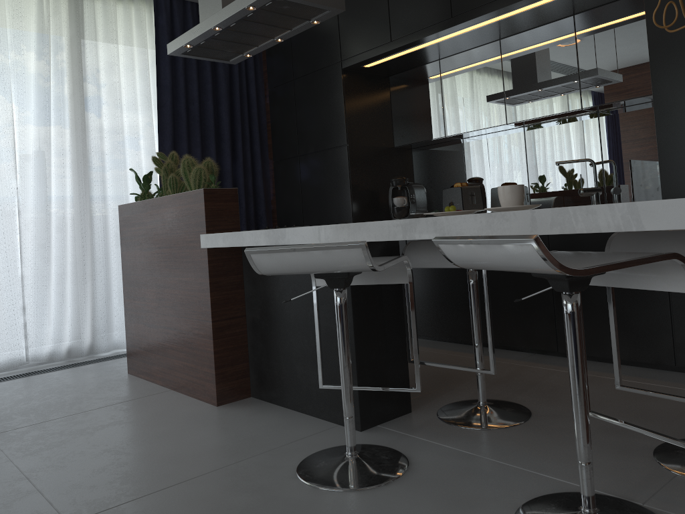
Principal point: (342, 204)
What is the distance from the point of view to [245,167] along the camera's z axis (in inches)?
189

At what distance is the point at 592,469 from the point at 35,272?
3.50 metres

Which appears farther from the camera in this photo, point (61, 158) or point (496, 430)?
point (61, 158)

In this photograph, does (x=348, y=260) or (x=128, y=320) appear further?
(x=128, y=320)

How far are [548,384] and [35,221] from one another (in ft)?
10.5

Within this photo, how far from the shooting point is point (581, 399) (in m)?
1.39

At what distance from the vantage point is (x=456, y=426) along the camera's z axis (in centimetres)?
213

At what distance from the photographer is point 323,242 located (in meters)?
1.96

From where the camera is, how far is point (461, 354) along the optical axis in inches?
128

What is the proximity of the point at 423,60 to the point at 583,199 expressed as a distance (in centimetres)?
144

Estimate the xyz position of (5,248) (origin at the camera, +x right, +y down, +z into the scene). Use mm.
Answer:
(-2089, 275, 3664)

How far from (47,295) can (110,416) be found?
1524mm

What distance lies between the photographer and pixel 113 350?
413cm

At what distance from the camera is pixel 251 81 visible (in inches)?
192

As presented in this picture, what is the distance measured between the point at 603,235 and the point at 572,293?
5.18 feet

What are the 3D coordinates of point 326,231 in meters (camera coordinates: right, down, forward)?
(-0.05, 0.09, 1.95)

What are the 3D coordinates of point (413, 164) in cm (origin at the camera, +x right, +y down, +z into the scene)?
(56, -31, 461)

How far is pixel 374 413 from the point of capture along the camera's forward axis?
7.24 feet

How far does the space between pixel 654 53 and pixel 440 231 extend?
1703 mm

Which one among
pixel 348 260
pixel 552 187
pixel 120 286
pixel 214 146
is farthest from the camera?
pixel 214 146

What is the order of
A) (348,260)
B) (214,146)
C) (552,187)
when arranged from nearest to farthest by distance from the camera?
(348,260) < (552,187) < (214,146)

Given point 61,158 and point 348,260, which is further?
point 61,158

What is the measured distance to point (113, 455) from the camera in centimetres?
210
